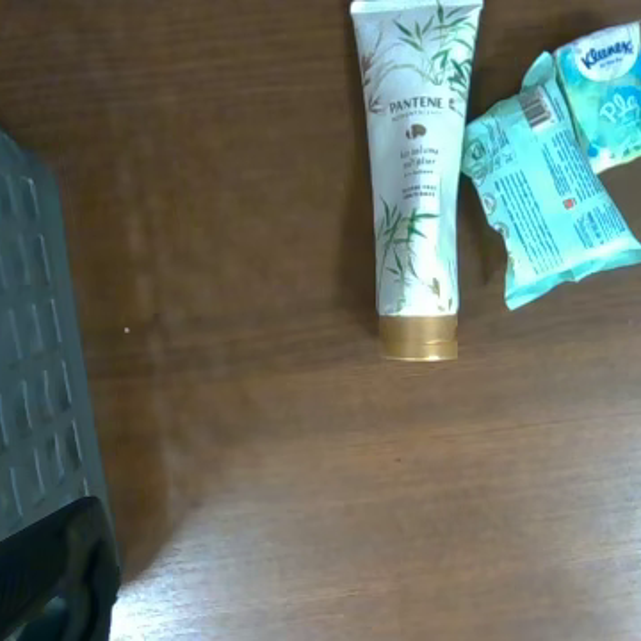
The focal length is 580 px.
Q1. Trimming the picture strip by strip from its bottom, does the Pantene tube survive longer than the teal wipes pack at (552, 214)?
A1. yes

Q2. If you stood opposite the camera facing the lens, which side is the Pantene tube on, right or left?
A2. left

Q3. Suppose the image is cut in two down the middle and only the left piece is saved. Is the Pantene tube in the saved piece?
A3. no

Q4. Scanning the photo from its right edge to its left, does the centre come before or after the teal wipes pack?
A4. after

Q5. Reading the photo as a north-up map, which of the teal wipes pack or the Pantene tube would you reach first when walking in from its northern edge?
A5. the Pantene tube

